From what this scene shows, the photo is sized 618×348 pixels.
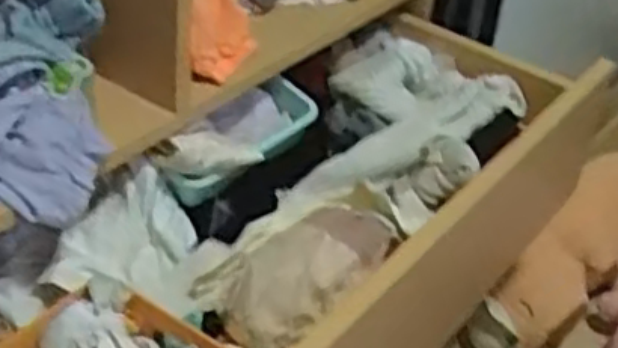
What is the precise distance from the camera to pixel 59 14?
78.0cm

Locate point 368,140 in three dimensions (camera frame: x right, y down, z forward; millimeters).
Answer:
(57, -32, 907)

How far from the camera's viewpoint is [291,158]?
3.013 feet

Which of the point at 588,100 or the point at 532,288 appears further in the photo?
the point at 532,288

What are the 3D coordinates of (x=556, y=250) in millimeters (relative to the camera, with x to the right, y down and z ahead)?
(355, 110, 1337)

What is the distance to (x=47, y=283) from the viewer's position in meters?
0.78

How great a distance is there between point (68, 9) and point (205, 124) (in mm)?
207

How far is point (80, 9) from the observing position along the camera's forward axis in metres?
0.78

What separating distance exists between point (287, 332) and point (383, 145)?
0.24m

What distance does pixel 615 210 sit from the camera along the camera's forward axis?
1383 millimetres

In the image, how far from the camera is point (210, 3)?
0.93 metres

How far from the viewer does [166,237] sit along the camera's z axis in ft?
2.93

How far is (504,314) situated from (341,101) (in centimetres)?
47.5

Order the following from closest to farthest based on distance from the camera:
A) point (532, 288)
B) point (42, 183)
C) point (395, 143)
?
point (42, 183), point (395, 143), point (532, 288)

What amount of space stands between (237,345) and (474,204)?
23.4 centimetres

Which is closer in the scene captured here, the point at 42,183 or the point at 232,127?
the point at 42,183

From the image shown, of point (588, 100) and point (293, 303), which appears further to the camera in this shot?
point (588, 100)

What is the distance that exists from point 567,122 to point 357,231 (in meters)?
0.29

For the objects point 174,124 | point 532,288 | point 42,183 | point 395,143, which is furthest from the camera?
point 532,288

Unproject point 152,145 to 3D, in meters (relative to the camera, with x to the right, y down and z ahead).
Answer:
(-0.133, -0.025, 0.823)

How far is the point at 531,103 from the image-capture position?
1.03 m

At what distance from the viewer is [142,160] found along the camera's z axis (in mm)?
842

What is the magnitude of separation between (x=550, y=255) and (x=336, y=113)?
20.72 inches
